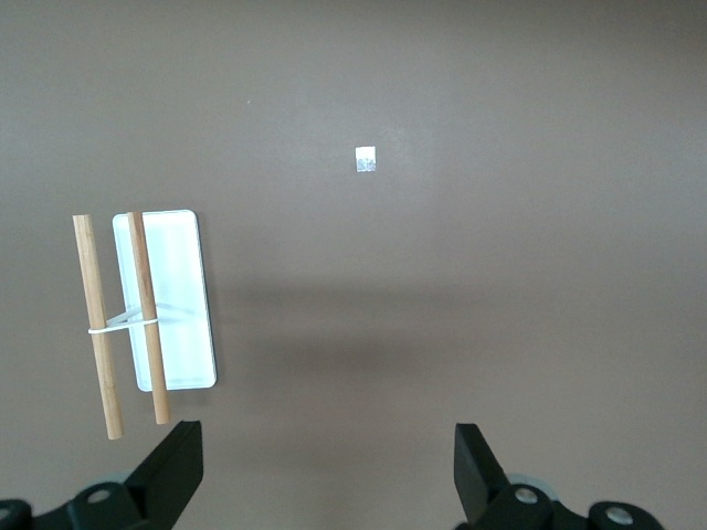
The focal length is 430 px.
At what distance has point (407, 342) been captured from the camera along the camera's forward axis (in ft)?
1.917

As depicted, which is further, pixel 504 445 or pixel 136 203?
pixel 504 445

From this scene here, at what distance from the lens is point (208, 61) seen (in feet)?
1.728

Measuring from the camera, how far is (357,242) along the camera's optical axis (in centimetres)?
56.3

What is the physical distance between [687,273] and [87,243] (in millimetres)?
733

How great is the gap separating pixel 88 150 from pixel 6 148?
104 millimetres

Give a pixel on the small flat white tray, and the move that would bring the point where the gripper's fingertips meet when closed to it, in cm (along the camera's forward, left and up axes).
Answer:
[177,265], offset (39.6, 22.5, 6.8)

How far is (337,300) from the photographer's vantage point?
575 millimetres

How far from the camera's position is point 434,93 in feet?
1.754

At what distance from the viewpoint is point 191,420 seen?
599 mm

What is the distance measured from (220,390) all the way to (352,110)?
415 mm

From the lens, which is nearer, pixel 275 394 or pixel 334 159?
pixel 334 159

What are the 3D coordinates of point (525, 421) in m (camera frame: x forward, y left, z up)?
(0.603, -0.239, -0.215)

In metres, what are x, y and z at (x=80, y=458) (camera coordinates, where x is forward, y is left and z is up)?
(0.607, 0.396, -0.270)

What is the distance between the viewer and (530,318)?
0.581m

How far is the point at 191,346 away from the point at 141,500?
495 mm

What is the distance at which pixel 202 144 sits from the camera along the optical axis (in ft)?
1.777
